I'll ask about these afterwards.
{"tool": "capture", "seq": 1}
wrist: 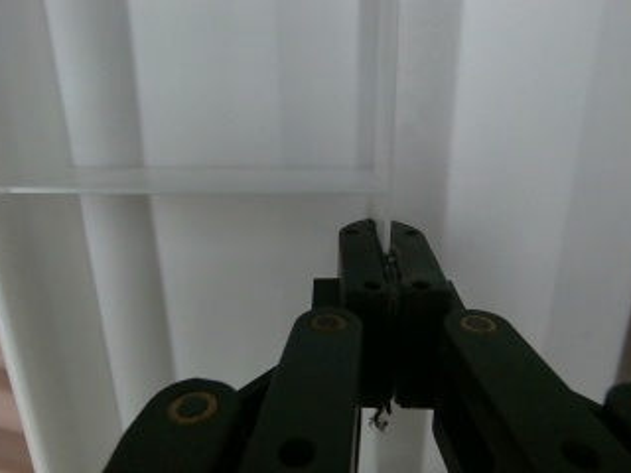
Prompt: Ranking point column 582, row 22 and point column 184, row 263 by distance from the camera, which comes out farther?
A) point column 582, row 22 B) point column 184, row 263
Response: B)

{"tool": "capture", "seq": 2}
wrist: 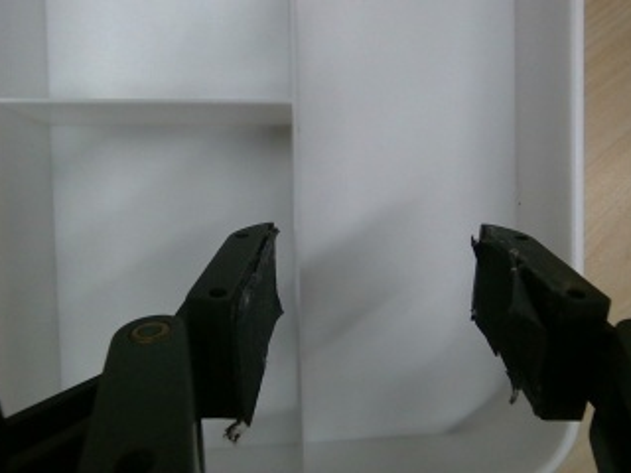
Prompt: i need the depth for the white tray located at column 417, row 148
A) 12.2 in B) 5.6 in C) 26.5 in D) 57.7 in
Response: B)

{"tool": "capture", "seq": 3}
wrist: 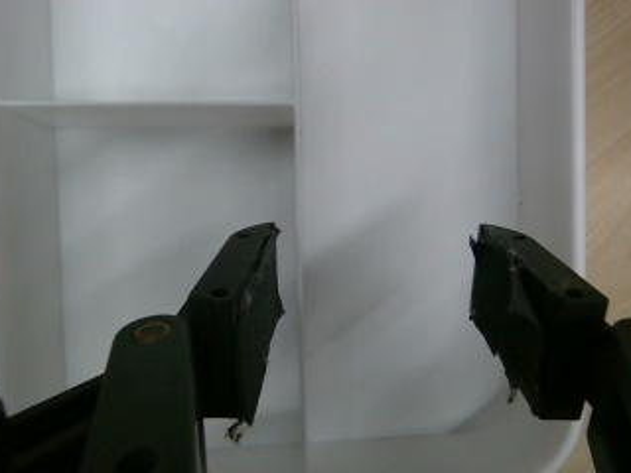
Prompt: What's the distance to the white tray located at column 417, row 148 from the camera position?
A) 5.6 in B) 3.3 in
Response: A)

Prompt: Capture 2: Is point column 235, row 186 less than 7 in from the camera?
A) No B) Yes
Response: B)

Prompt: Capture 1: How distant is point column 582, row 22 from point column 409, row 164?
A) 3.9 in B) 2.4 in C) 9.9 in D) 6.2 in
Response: B)

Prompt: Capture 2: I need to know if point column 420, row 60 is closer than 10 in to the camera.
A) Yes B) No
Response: A)

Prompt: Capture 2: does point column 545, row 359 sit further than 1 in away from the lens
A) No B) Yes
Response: B)

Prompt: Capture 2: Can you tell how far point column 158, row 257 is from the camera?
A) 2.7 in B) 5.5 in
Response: B)

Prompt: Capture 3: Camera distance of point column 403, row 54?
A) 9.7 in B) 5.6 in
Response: B)

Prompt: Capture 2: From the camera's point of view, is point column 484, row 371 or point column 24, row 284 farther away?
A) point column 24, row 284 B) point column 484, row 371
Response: B)

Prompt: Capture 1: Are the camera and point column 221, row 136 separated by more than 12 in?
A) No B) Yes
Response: A)

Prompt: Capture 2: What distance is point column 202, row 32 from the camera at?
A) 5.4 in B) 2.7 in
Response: A)

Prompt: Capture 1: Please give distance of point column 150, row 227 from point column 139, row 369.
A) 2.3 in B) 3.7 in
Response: A)

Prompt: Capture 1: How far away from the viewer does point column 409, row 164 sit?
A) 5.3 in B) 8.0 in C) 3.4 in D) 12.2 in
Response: A)

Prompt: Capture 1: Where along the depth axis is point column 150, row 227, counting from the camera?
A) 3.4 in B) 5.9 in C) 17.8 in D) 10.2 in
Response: B)

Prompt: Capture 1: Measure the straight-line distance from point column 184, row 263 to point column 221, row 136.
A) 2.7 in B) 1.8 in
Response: B)

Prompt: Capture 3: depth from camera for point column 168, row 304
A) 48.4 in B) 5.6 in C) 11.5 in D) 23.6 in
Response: B)

